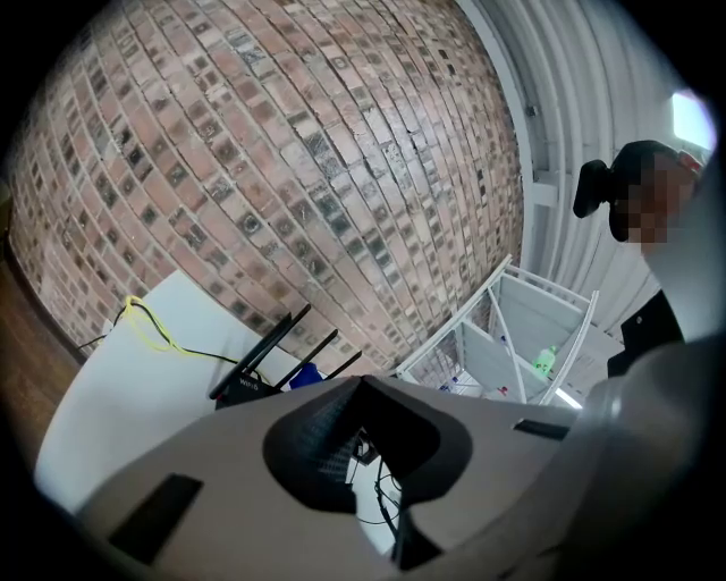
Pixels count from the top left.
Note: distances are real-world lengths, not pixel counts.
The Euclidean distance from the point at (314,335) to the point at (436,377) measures 1226 mm.
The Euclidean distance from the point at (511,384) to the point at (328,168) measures 1324 mm.
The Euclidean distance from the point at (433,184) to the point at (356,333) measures 622 mm.
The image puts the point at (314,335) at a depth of 574 mm.
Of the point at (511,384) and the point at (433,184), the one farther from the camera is the point at (511,384).
